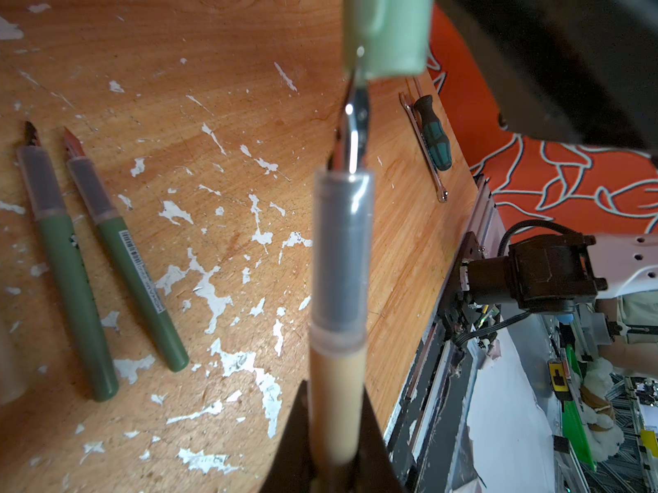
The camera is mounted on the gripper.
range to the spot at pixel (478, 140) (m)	0.608
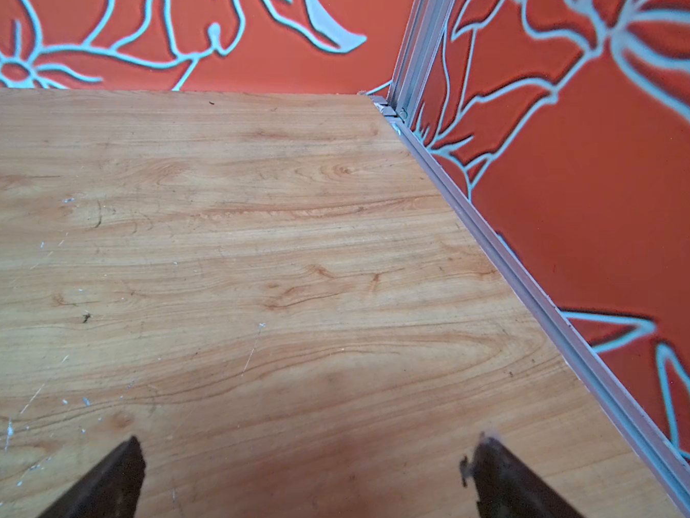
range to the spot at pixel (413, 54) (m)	0.468
